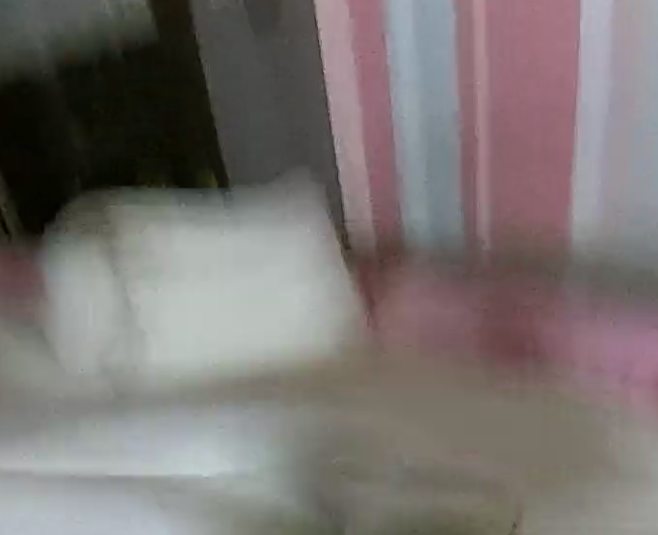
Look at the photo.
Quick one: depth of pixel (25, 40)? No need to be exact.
Around 0.53 m.
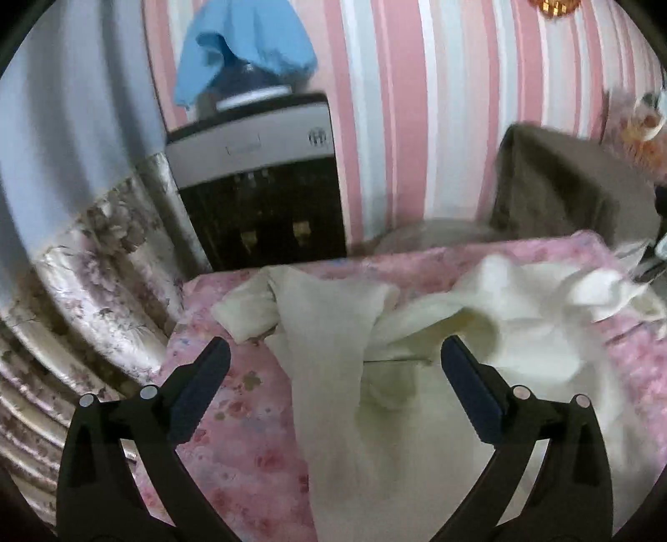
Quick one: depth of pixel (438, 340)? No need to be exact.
Around 0.27 m.
